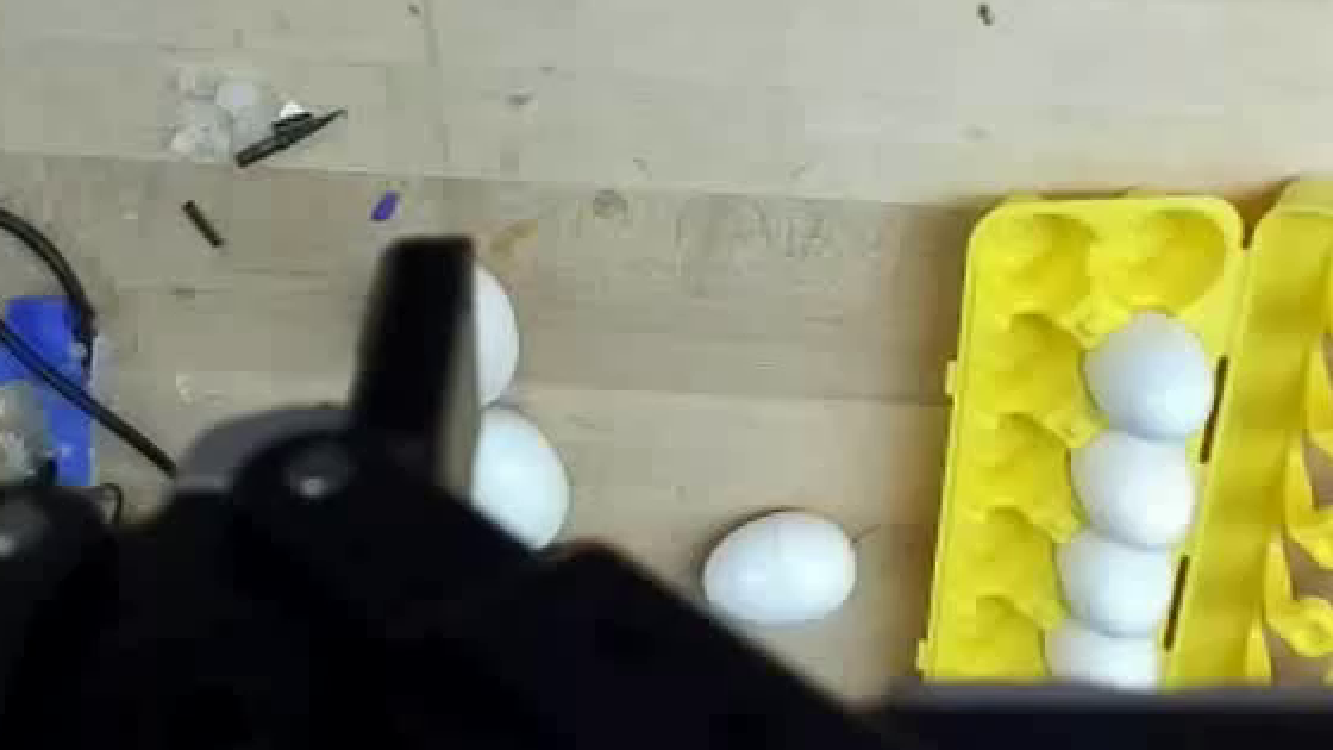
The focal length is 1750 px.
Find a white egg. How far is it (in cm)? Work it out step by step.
Location: (777, 579)
Edge pixels: (703, 567), (855, 567)
Span in pixels = 855 − 703 = 152 px
Physical span ≈ 6.1 cm
Depth = focal length × physical span / span in pixels = 1750 × 6.1 / 152 = 70.2 cm
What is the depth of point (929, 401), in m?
0.70
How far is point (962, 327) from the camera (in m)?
0.65
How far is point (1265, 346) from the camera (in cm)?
68.6
